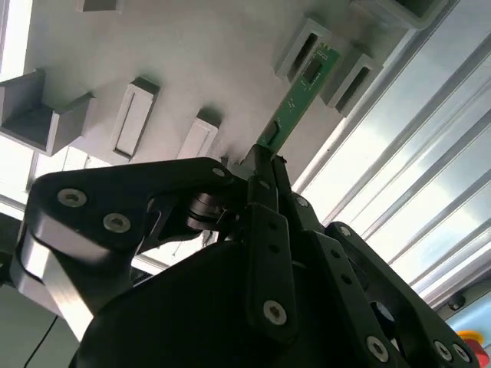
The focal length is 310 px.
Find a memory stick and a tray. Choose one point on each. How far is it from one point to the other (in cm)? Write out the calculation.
Memory stick: at (299, 96), depth ≈ 16.3 cm
Tray: at (70, 126), depth ≈ 19.9 cm
Gap across the image ≈ 14.4 cm
Depth gap = 19.9 − 16.3 = 3.6 cm
Straight-line distance = √(gap across the image² + depth gap²) = √(14.4² + 3.6²) = 14.8 cm
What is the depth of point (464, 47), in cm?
18.9
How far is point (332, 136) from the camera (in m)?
0.225
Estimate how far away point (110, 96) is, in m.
0.208
